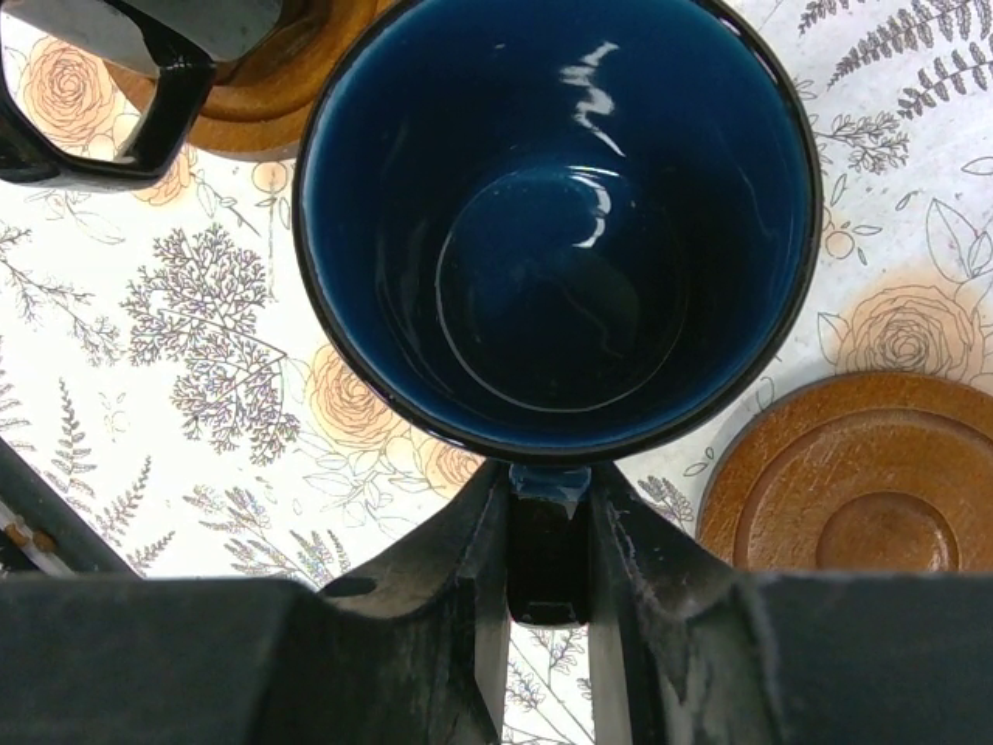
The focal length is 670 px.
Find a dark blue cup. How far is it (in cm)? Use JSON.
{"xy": [557, 182], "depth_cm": 15.6}
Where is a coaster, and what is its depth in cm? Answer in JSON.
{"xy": [886, 474], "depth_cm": 19.5}
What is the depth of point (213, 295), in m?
0.228
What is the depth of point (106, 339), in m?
0.235
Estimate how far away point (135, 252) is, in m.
0.231
